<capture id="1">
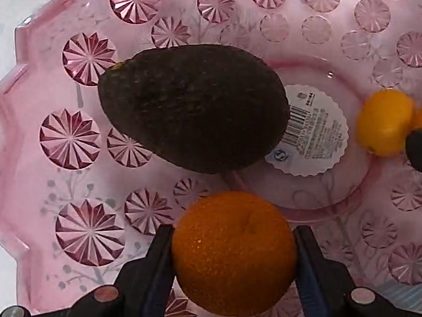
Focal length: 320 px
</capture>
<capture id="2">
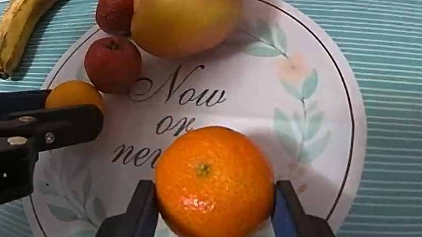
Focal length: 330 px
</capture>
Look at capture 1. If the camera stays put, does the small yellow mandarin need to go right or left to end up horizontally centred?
left

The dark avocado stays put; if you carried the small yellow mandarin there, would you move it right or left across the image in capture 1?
left

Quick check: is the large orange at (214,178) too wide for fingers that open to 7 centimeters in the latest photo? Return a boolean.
false

